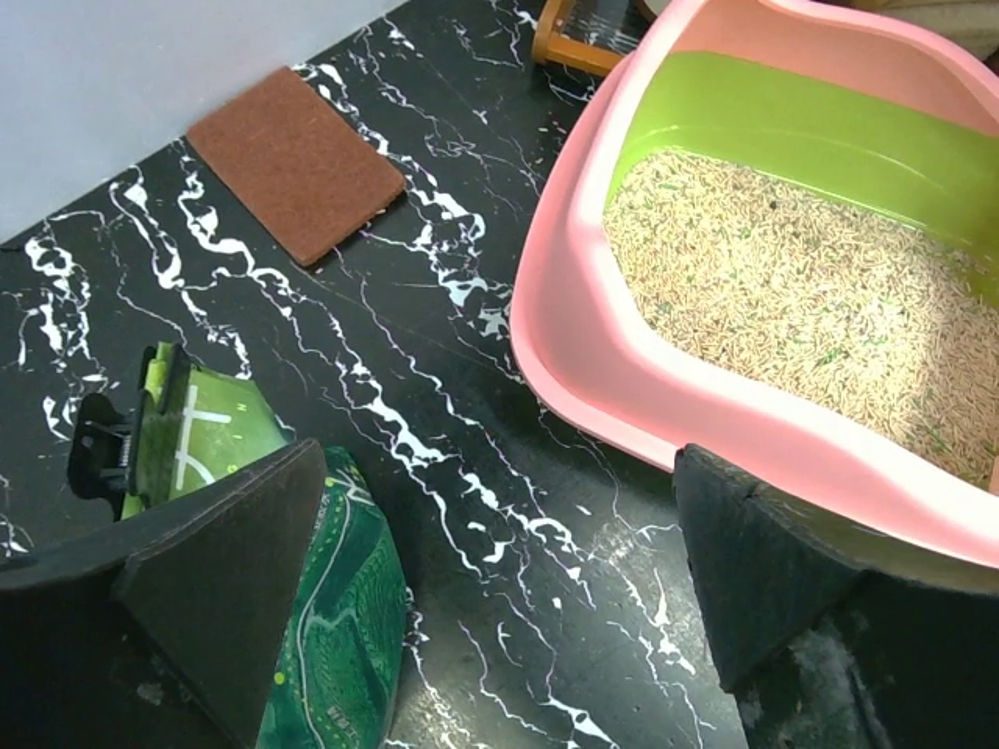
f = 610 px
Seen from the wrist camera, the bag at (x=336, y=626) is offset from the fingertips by 7.6 cm to the left.
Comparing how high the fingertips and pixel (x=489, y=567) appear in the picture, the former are higher.
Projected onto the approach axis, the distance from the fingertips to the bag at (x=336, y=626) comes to 1.4 cm.
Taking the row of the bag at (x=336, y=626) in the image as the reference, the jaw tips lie above it.
